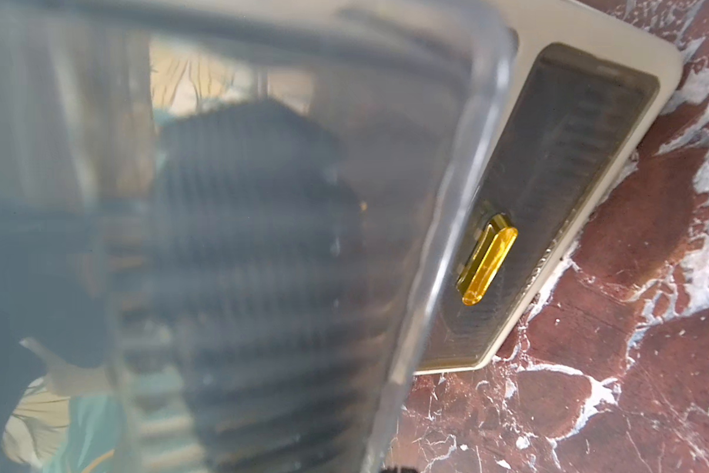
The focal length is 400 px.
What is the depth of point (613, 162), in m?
0.192
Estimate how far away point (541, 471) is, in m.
0.242
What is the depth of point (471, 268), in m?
0.208
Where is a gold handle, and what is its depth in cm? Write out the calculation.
Pixel: (496, 240)
Edge pixels: (463, 303), (507, 218)
Span in pixels = √((507 - 463)² + (303 - 218)²) = 96 px
True span ≈ 4.9 cm
Depth = focal length · true span / span in pixels = 400 · 4.9 / 96 = 20.4 cm
